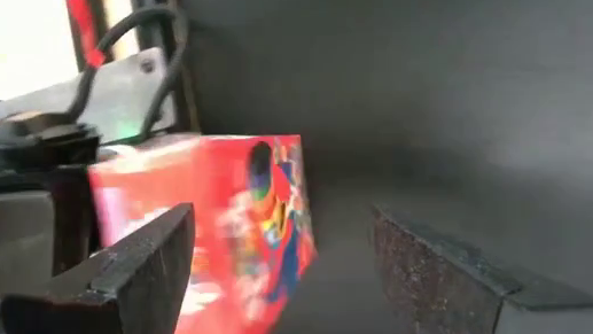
Query: Do you know how far the fingertips are from the glossy red cardboard cereal box at (221, 230)? Reply in plain English.
Result: The Euclidean distance from the gripper fingertips to the glossy red cardboard cereal box at (221, 230) is 2.6 cm.
